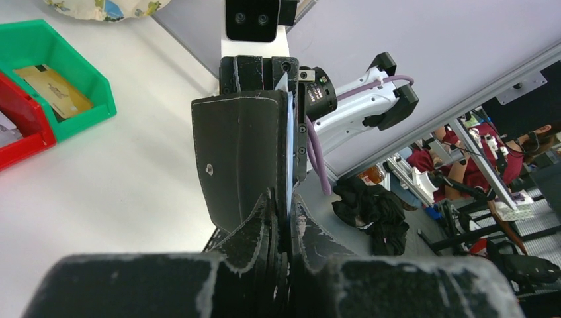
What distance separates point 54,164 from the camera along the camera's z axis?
1.470 feet

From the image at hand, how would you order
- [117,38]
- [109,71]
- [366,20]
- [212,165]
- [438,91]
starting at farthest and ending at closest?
[438,91] → [366,20] → [117,38] → [109,71] → [212,165]

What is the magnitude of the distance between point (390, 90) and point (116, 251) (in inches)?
19.30

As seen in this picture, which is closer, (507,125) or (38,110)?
(38,110)

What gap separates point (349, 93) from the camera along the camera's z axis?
0.41 metres

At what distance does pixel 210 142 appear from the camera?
0.568 ft

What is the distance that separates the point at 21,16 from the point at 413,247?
334.1 cm

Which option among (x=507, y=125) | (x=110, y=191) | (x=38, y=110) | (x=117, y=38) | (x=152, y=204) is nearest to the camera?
(x=38, y=110)

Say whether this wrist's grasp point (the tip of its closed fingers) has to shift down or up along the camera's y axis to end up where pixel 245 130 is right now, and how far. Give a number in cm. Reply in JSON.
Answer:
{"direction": "up", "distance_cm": 3.3}

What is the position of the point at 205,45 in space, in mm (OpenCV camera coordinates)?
(-234, -335, 834)

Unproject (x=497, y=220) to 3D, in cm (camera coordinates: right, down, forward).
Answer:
(211.8, 60.2, 282.9)

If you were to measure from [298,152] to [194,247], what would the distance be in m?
0.39

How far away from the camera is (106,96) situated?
51.2cm

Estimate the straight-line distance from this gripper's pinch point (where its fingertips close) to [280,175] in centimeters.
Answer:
2.5

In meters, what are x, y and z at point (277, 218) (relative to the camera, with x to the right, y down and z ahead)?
(-0.003, 0.024, 0.119)

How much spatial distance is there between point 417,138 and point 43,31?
0.90 meters

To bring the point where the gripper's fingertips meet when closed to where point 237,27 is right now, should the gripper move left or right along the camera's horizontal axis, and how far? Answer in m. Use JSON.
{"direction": "left", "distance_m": 0.037}

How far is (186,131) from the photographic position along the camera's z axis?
66.4cm

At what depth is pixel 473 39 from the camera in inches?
27.16

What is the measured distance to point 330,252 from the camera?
7.4 cm

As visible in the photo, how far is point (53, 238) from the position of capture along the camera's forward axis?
403 mm

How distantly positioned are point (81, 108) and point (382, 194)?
872 millimetres

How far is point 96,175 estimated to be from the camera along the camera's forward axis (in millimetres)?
483

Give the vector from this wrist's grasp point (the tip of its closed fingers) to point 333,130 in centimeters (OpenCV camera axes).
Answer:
(9.1, -7.3, 37.5)

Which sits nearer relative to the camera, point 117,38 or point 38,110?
point 38,110

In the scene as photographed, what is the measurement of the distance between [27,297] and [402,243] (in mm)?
963

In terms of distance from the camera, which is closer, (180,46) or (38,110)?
(38,110)
